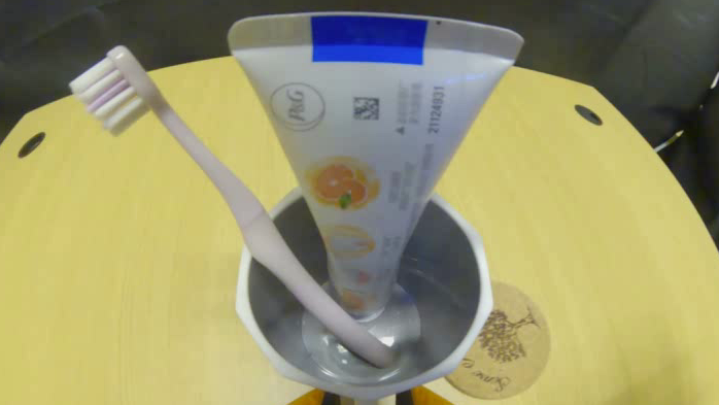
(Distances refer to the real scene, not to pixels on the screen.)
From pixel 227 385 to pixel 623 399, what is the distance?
0.350m

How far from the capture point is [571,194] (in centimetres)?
33.6

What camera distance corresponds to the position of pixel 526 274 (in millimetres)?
258

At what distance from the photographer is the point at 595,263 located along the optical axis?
27.6 centimetres

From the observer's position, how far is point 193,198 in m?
0.275

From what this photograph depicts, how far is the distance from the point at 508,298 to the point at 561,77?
0.605m

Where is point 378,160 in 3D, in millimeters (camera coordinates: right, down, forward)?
(4, -9, 63)

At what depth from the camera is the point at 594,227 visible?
309mm

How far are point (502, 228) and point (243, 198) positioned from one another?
25.7cm

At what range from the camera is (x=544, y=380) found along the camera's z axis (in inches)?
7.68

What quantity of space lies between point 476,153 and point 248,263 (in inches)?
12.60

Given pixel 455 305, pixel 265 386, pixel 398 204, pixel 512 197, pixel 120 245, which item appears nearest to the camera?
pixel 398 204

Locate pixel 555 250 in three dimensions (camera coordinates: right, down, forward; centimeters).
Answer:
(19.2, 4.7, 28.0)

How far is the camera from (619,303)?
9.73 inches

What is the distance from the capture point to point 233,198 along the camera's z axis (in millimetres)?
97

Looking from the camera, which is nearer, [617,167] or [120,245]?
[120,245]

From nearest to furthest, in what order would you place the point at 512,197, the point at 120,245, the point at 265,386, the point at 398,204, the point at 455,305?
the point at 398,204, the point at 455,305, the point at 265,386, the point at 120,245, the point at 512,197

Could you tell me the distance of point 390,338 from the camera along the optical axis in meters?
0.135

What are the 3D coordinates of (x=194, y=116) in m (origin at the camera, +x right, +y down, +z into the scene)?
(-0.199, -0.126, 0.357)

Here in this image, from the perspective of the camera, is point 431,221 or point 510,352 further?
point 510,352

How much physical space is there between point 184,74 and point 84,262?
0.361 meters

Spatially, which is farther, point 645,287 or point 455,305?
point 645,287

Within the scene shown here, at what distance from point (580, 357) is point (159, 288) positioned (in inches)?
14.18
